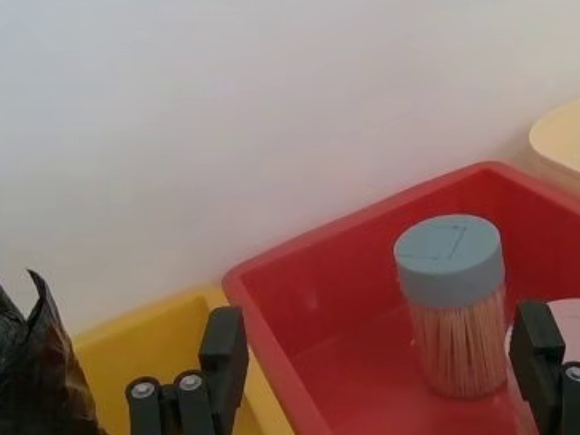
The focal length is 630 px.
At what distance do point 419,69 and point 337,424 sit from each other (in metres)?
0.209

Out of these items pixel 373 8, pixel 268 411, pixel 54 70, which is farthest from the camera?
pixel 373 8

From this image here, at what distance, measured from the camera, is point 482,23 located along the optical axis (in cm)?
37.8

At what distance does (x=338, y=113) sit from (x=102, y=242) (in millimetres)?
146

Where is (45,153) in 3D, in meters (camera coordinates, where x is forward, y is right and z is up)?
(0.305, -0.112, 0.029)

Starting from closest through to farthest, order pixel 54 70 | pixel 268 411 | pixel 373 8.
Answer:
pixel 268 411 → pixel 54 70 → pixel 373 8

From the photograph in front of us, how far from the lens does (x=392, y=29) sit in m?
0.358

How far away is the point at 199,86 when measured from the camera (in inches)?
12.81

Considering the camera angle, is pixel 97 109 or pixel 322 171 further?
pixel 322 171

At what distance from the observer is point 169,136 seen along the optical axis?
12.84 inches

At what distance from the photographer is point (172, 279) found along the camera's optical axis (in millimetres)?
351

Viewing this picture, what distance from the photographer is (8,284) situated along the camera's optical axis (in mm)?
323

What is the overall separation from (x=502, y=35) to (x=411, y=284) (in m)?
0.191

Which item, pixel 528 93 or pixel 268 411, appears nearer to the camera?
pixel 268 411

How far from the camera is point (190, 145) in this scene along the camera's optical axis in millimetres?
332

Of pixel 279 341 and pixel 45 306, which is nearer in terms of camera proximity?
pixel 45 306

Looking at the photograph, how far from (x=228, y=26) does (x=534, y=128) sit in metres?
0.204

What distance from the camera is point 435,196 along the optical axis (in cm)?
38.0

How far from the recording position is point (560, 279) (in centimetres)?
33.0

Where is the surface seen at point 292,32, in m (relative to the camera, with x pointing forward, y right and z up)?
(0.337, 0.002, 0.097)

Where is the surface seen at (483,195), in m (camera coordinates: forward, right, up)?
(0.385, 0.121, 0.014)

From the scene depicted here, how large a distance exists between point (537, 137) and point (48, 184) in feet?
0.946
